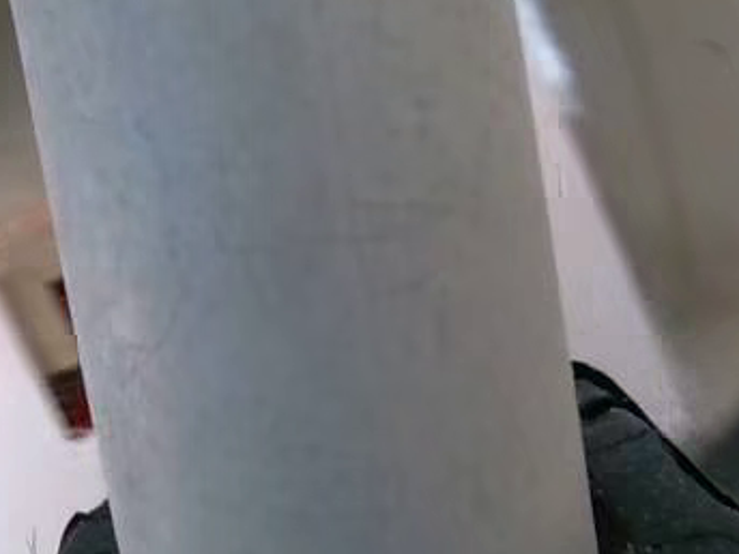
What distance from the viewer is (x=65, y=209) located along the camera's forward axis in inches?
2.42

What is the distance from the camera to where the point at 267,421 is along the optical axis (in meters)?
0.056

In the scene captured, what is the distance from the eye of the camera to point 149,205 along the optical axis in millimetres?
57

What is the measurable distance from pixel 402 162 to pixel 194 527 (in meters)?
0.028

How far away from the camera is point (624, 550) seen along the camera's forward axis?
0.066 m

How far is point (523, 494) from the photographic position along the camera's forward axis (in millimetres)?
60

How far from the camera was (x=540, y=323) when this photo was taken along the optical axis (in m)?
0.062

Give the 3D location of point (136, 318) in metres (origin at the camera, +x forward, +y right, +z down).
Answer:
(0.058, -0.016, 0.003)

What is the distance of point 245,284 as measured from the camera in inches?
2.20

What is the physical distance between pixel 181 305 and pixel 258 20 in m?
0.019

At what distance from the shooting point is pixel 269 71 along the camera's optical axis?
5.6 centimetres

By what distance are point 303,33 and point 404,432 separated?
26mm

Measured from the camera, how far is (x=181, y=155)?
0.184ft

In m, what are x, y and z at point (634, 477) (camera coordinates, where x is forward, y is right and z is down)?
(0.073, 0.022, 0.017)

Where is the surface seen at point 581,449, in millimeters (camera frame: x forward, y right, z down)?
(68, 16, 14)
